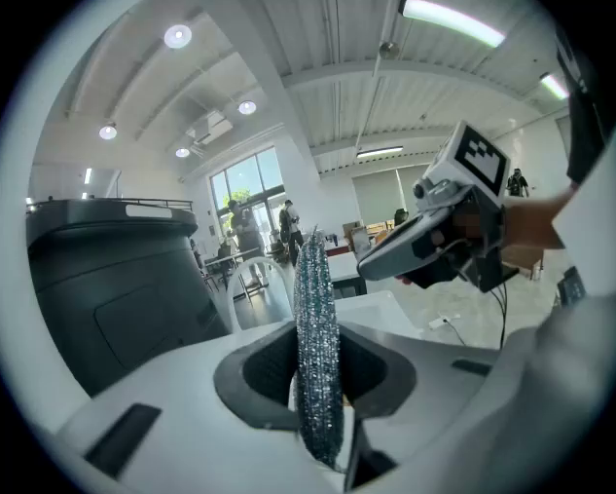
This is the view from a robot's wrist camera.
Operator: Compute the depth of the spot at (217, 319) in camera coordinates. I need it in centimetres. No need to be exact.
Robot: ~44 centimetres
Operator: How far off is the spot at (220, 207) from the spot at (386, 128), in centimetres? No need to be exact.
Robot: ~633 centimetres
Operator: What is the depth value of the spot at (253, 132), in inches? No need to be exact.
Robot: ~153 inches
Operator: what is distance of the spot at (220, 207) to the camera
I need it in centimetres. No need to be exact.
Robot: ~558 centimetres
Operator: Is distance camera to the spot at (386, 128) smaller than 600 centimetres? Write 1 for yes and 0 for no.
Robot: 1
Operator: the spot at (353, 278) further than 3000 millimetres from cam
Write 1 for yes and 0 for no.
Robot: 0
